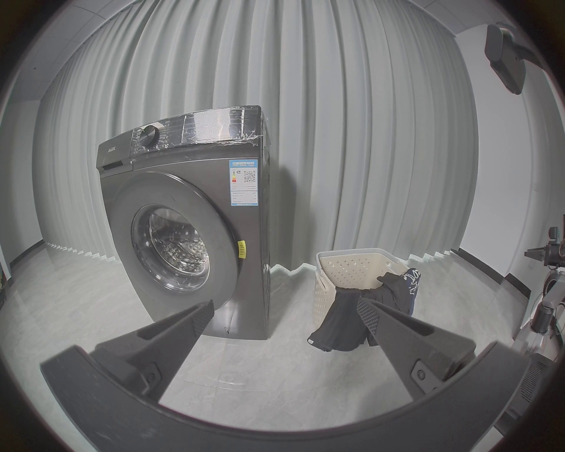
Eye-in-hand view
Which has the larger depth value, the point at [217, 117] or the point at [299, 237]?
(a) the point at [299, 237]
(b) the point at [217, 117]
(a) the point at [299, 237]
Report the depth value at the point at [208, 114].
(a) 0.608 metres
(b) 0.290 metres
(c) 1.276 metres
(b) 0.290 metres
How long would a straight line from the point at [299, 237] to the point at [377, 149] be?
(a) 0.085 metres
(b) 0.179 metres
(c) 0.802 metres
(d) 0.379 metres
(c) 0.802 metres
distance from camera to the point at [354, 276]?
(a) 7.499 metres
(b) 1.584 metres
(c) 0.728 metres
(d) 3.447 metres
(c) 0.728 metres
I'd like the distance from the camera to the point at [377, 149].
(a) 0.856 metres
(b) 1.558 metres
(c) 5.163 metres
(d) 2.836 metres
(a) 0.856 metres
